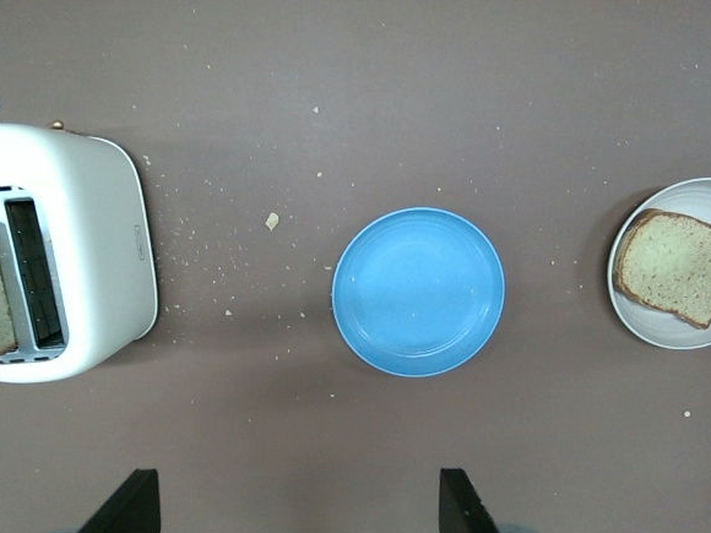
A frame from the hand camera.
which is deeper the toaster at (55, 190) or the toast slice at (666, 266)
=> toast slice
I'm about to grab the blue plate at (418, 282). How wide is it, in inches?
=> 8
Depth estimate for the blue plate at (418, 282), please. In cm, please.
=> 56
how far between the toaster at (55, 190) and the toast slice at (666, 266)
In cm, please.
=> 63
